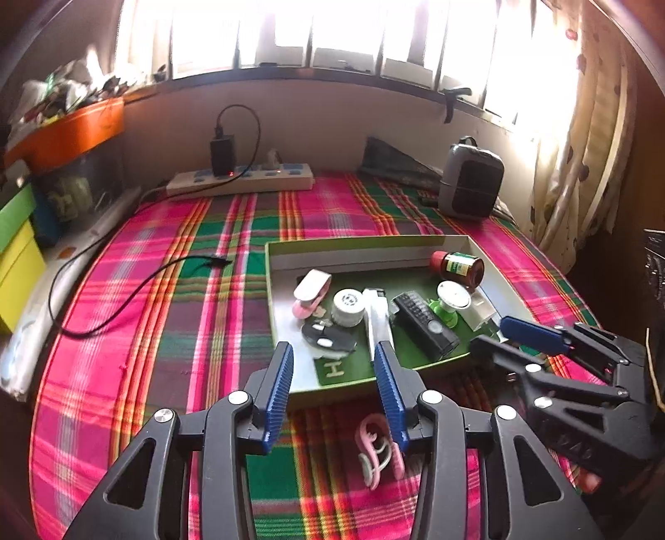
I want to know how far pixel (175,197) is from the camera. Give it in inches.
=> 13.9 inches
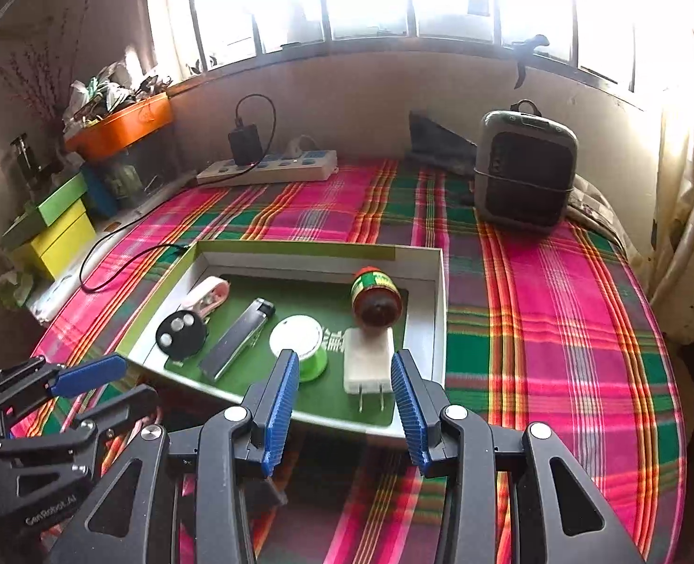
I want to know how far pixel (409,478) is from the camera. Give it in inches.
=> 5.4 inches
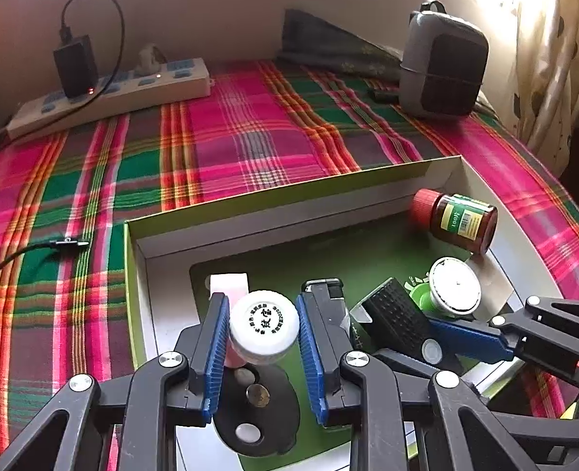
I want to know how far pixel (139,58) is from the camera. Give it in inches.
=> 10.8 inches
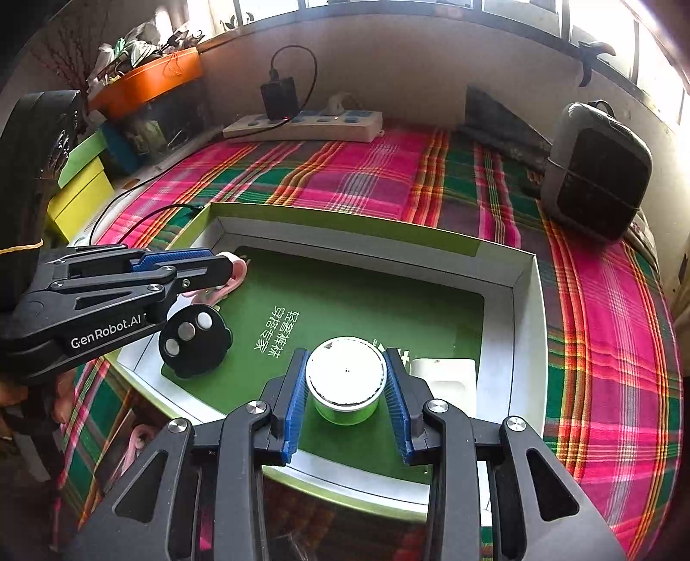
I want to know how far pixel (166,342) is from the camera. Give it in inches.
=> 5.1 inches
